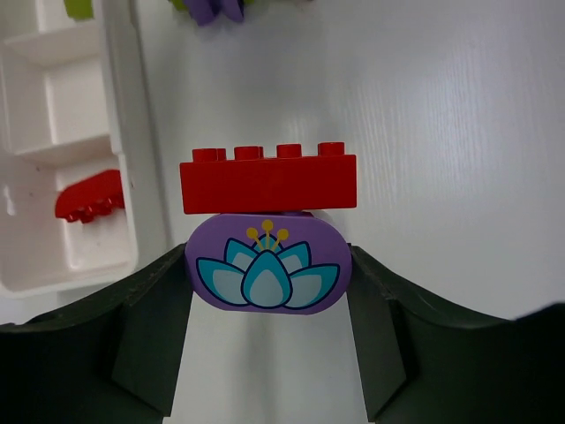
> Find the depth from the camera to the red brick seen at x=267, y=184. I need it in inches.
4.8 in
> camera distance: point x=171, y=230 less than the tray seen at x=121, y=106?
no
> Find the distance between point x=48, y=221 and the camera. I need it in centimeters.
26.5 cm
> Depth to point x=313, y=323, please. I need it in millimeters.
254 mm
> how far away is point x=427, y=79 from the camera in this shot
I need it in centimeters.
26.1 cm
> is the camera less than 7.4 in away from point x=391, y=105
no
